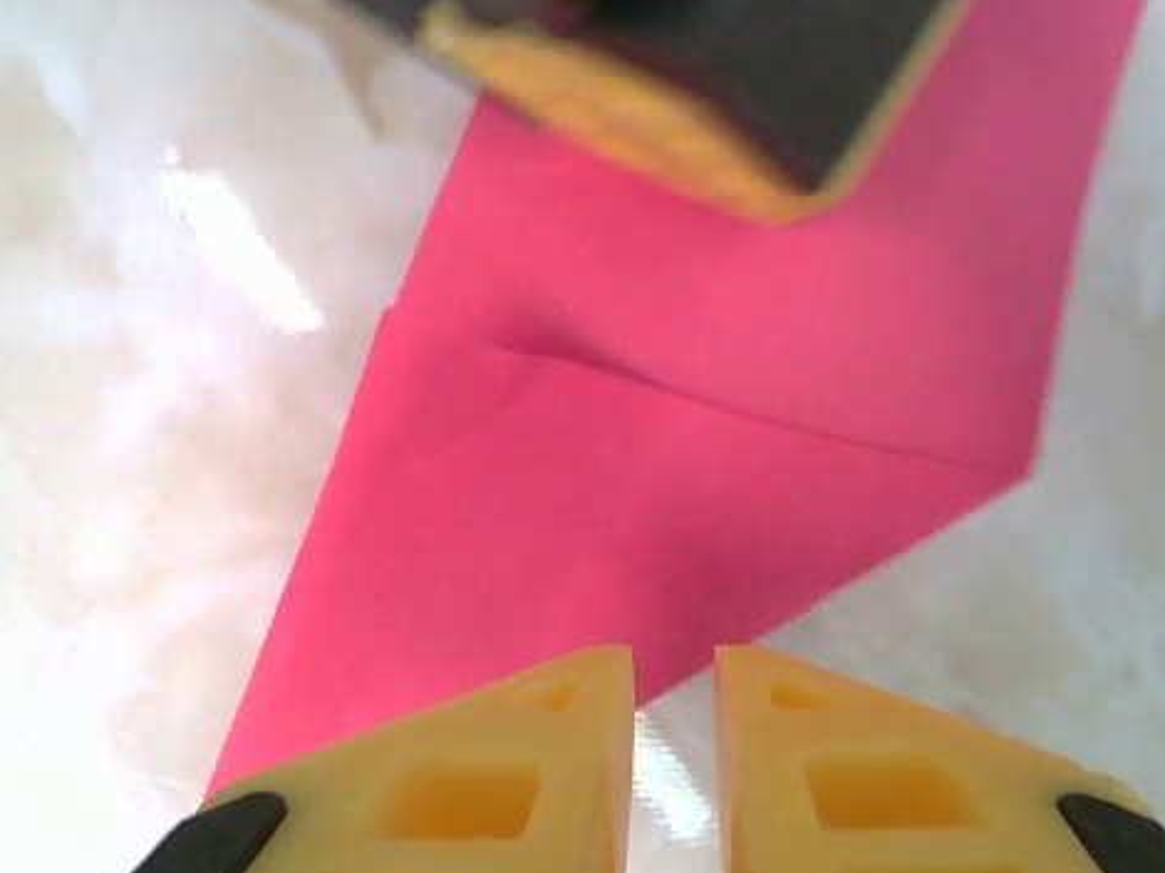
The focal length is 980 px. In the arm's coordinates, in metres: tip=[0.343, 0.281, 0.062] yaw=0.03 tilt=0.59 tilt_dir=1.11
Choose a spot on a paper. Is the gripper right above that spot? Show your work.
Paper: pixel (653, 420)
Where the gripper would land: (568, 588)
Error right in the image ≈ 0.013 m
Error up in the image ≈ 0.025 m
Image right, in the arm's axes = (cos(yaw), sin(yaw)) = (cos(0.03), sin(0.03)) = (1.000, 0.030)
Image up, in the arm's axes = (-sin(yaw), cos(yaw)) = (-0.030, 1.000)
Move = error right * image right + error up * image up = 0.013 * (1.000, 0.030) + 0.025 * (-0.030, 1.000) = (0.012, 0.025) m
Goal = tip + move = (0.343, 0.281) + (0.012, 0.025) = (0.355, 0.306) m
Distance to move = sqrt(0.012^2 + 0.025^2) = 0.028 m
Lined up (within 0.02 m)? 0.028 >= 0.02, so no
